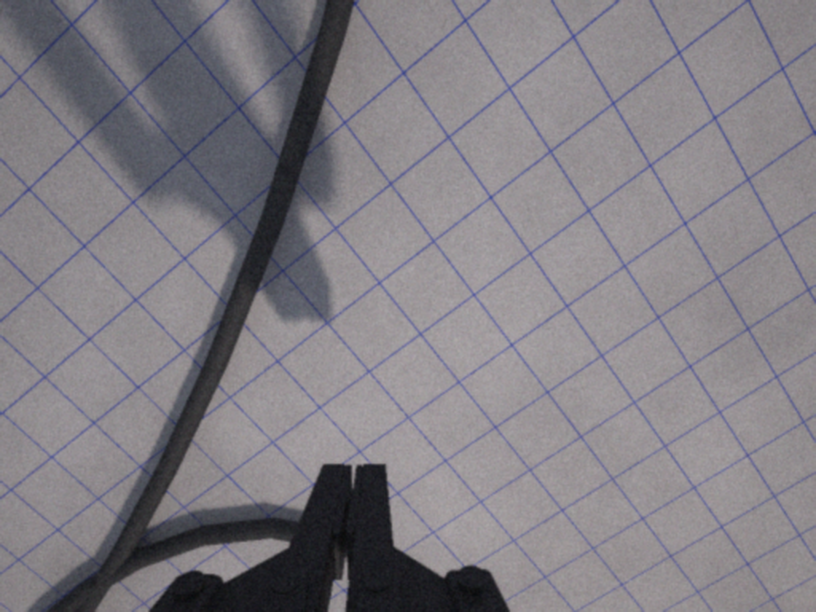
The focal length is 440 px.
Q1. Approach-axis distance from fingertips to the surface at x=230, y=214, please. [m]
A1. 0.035 m

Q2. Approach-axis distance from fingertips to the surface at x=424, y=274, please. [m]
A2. 0.035 m

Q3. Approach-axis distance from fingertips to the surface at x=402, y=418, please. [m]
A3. 0.037 m

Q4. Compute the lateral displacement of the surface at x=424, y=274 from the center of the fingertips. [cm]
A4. right: 1.9 cm

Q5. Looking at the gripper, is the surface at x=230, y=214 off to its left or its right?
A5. left

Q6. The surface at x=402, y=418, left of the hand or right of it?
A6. right

